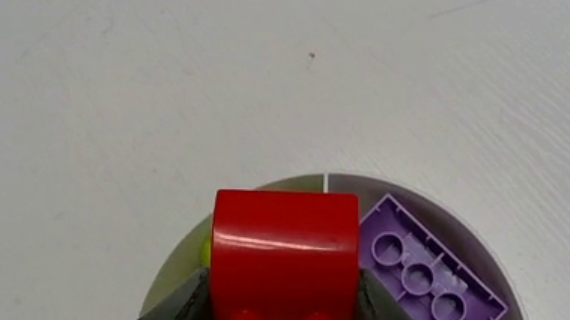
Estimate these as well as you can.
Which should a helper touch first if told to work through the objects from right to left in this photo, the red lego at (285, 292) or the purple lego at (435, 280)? the purple lego
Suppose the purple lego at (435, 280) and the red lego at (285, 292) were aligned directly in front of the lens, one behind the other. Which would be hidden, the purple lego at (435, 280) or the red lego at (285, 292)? the purple lego
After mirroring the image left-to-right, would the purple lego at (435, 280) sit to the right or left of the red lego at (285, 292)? left
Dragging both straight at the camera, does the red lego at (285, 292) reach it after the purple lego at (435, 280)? no
